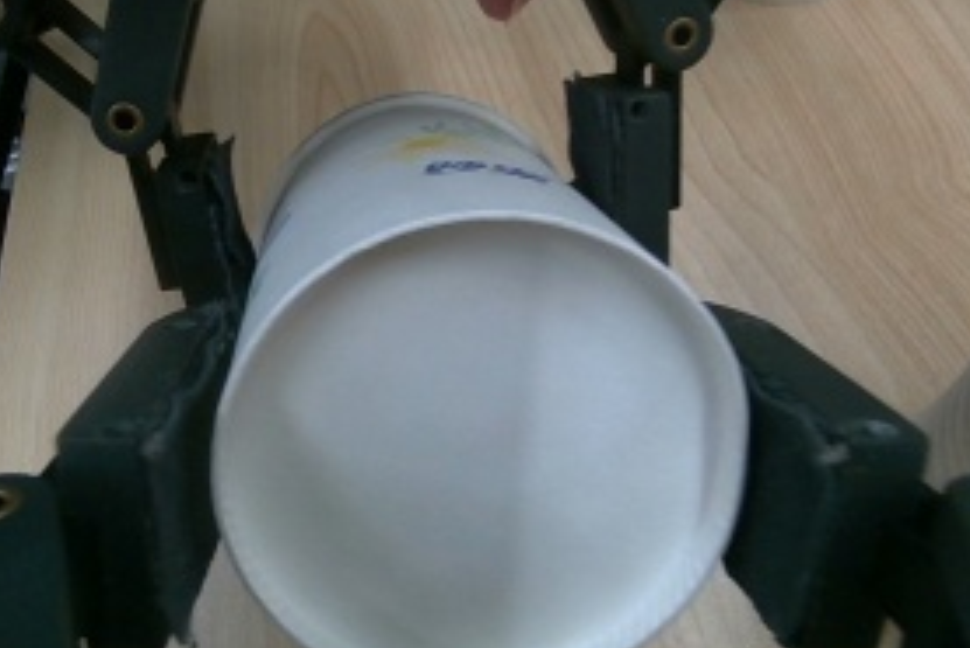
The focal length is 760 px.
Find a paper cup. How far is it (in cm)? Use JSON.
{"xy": [481, 411], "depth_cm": 7.3}
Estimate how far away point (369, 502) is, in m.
0.075
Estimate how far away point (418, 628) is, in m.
0.078
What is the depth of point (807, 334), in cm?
20.3
